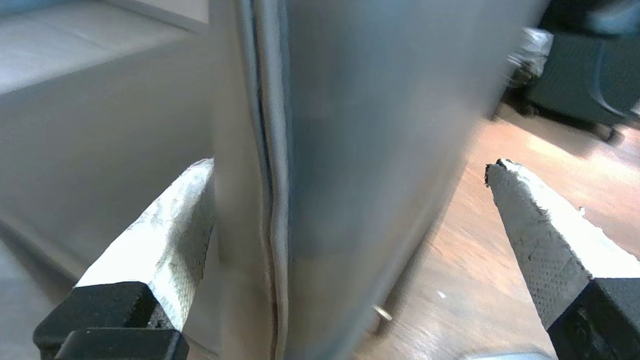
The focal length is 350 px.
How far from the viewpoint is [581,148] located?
1531 millimetres

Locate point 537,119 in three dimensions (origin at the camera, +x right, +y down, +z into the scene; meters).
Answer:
(1.059, -0.293, 1.656)

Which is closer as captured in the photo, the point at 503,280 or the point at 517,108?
the point at 503,280

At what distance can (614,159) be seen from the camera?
4.964ft

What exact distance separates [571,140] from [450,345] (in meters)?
1.308

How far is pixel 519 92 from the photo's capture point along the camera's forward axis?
63.76 inches

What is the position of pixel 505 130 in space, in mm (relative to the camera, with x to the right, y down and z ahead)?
(835, -220, 1535)

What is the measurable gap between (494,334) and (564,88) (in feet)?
4.037

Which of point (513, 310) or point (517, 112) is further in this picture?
point (517, 112)

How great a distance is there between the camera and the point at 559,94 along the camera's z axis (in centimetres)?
152.4

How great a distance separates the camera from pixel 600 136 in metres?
1.650

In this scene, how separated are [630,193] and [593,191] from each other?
0.600 ft

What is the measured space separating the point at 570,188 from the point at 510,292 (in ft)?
2.191

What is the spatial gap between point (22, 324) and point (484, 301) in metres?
1.054

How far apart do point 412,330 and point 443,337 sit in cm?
7.0

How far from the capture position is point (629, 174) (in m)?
1.447

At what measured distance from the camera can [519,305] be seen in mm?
868

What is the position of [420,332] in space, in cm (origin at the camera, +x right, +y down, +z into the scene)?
(24.2, 36.6, 81.2)

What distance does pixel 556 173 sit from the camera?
4.449ft

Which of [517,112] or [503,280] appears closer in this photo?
[503,280]

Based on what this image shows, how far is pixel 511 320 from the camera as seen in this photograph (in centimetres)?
82.9
